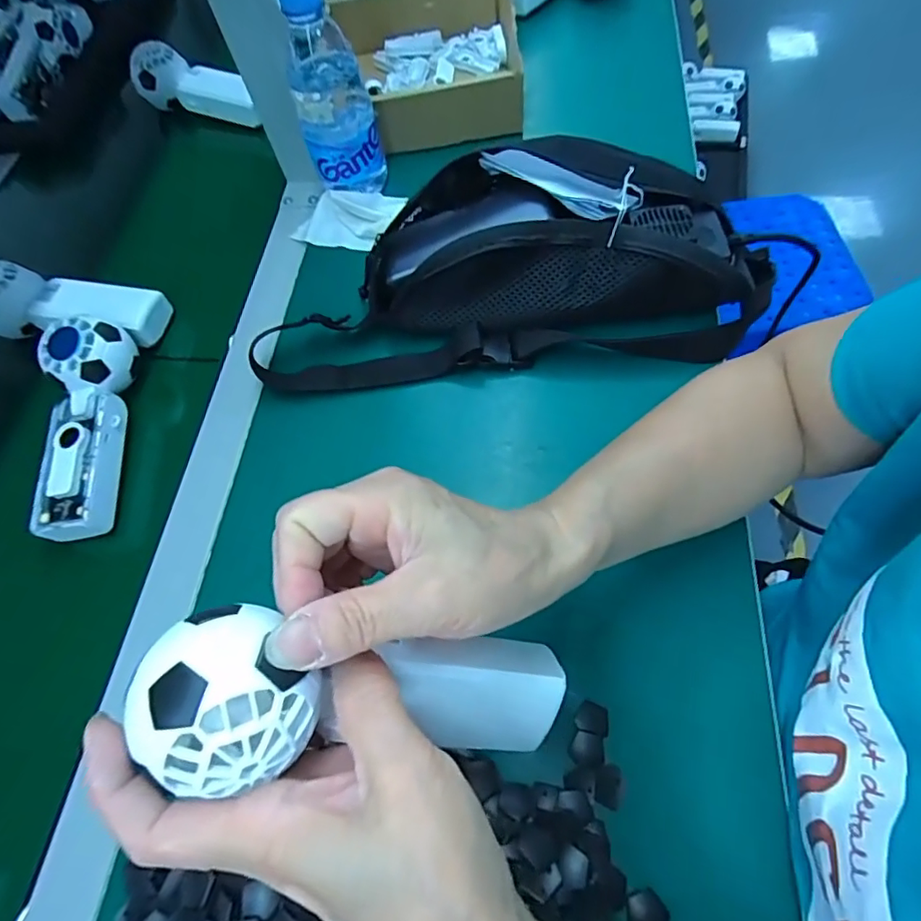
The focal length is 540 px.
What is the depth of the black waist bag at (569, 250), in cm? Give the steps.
Edges: (262, 332), (801, 289)
Physical span ~ 40.1 cm
Apparent span = sqrt((801 - 262)**2 + (332 - 289)**2) = 541 px
Distance = focal length * physical span / apparent span = 540 * 40.1 / 541 = 40.0 cm
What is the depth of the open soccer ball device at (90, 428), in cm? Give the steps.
Edges: (90, 317), (79, 540)
Physical span ~ 16.3 cm
Apparent span = sqrt((90 - 79)**2 + (540 - 317)**2) = 223 px
Distance = focal length * physical span / apparent span = 540 * 16.3 / 223 = 39.5 cm
